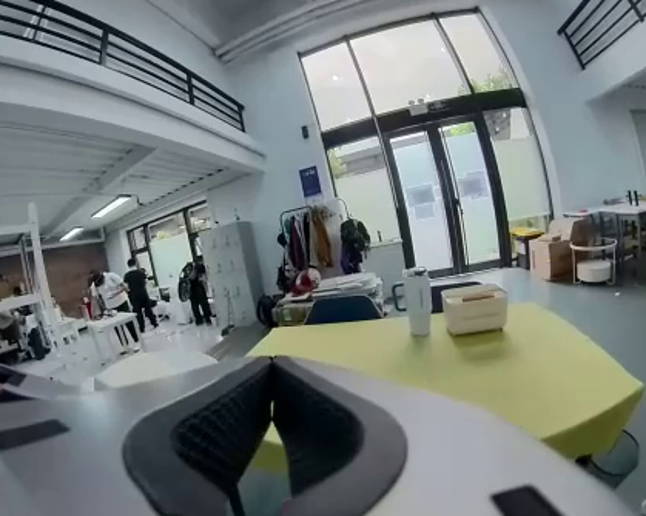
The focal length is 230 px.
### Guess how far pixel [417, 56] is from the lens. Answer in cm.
312.8 cm

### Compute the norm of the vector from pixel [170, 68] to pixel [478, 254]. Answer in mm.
5275 mm

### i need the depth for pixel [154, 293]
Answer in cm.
491.9 cm

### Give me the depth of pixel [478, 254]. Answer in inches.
137.2 in

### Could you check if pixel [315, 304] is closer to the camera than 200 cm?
Yep

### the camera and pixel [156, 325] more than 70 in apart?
Yep

